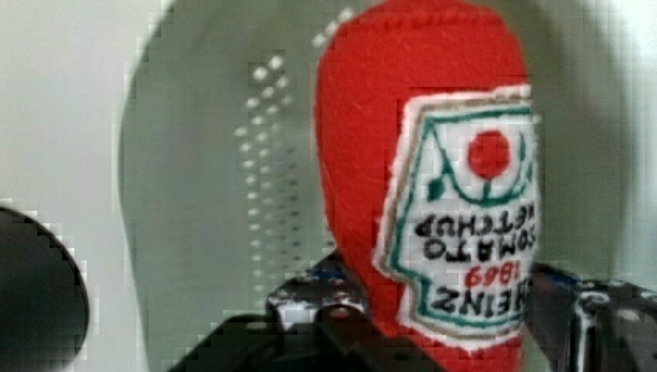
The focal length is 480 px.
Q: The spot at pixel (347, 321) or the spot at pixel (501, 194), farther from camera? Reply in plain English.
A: The spot at pixel (501, 194) is farther.
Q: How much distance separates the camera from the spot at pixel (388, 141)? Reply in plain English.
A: Its depth is about 133 mm.
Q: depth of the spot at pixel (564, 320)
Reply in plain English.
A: Close to 127 mm.
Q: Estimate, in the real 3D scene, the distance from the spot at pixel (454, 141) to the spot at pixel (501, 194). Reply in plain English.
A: I'd say 21 mm.
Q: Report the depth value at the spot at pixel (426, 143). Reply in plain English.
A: Maybe 131 mm.
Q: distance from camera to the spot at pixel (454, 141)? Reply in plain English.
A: Around 130 mm.
